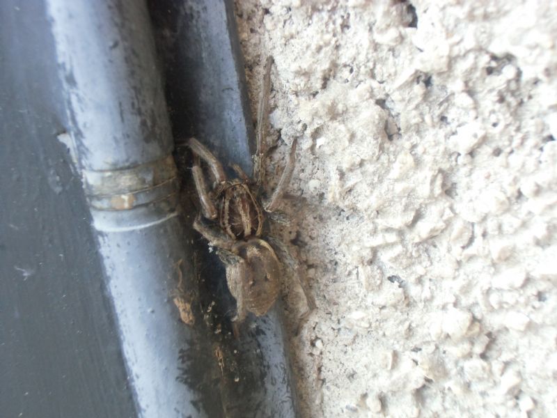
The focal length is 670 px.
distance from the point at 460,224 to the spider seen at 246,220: 3 cm
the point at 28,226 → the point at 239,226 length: 3 cm
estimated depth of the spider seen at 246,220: 11 cm
